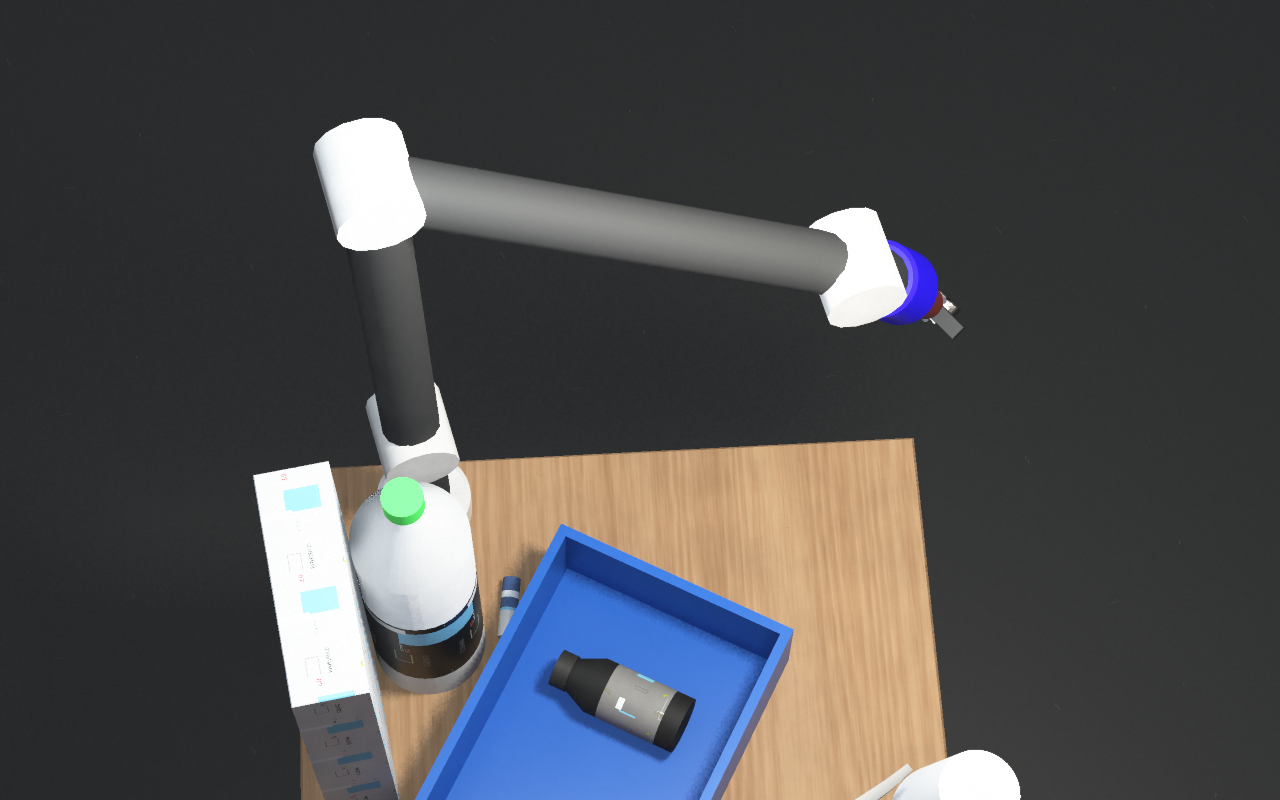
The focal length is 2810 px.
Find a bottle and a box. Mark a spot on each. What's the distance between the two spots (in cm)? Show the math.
Bottle: pixel (624, 698), depth ≈ 216.6 cm
Box: pixel (325, 634), depth ≈ 191.1 cm
Offset across the image ≈ 21.4 cm
Depth offset = 216.6 - 191.1 = 25.5 cm
Distance = sqrt(offset across the image^2 + depth offset^2) = sqrt(21.4^2 + 25.5^2) = 33.3 cm
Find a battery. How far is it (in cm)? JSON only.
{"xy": [508, 601], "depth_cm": 223.3}
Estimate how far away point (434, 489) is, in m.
2.019
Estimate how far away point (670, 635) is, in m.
2.234
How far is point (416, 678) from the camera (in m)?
2.181
